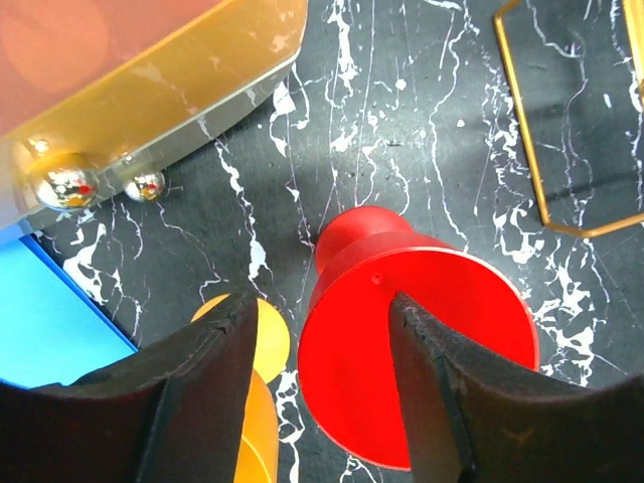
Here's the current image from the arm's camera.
camera-to-point at (232, 162) distance: 30.1 cm
lens-to-point at (559, 234) distance: 30.8 cm
lens-to-point at (456, 313) distance: 14.7 cm
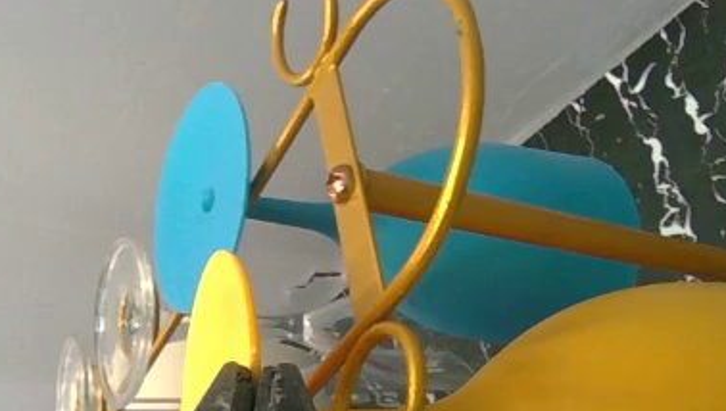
camera-to-point at (548, 306) distance: 31.8 cm
lens-to-point at (390, 24) distance: 55.7 cm
lens-to-point at (650, 381) distance: 18.5 cm
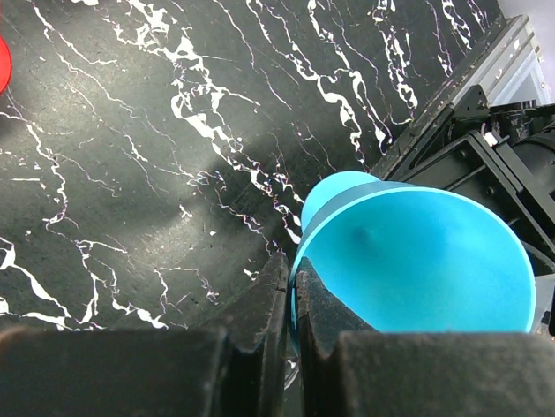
camera-to-point at (136, 258) distance: 34.9 cm
lens-to-point at (434, 145) distance: 53.4 cm
lens-to-point at (241, 133) distance: 39.2 cm
